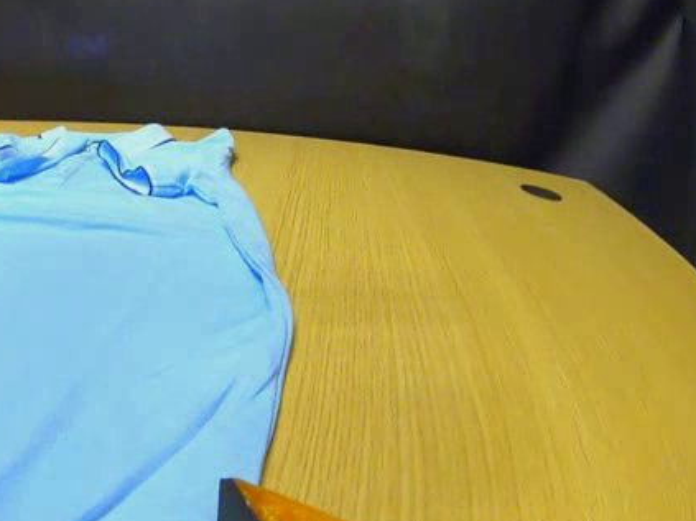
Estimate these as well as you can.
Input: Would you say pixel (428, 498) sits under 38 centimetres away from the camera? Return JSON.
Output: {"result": true}
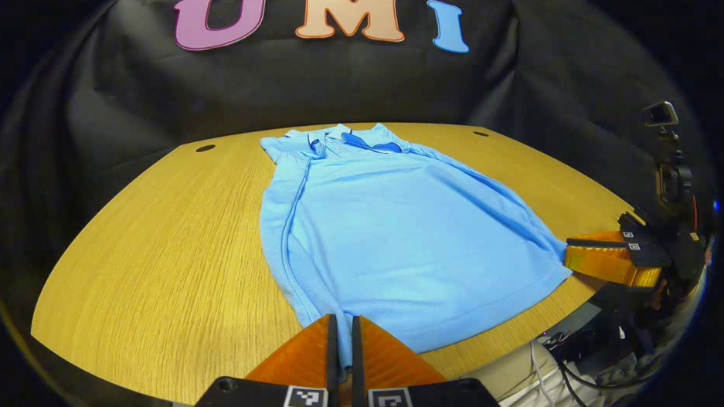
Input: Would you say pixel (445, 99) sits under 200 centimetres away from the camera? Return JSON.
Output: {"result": true}
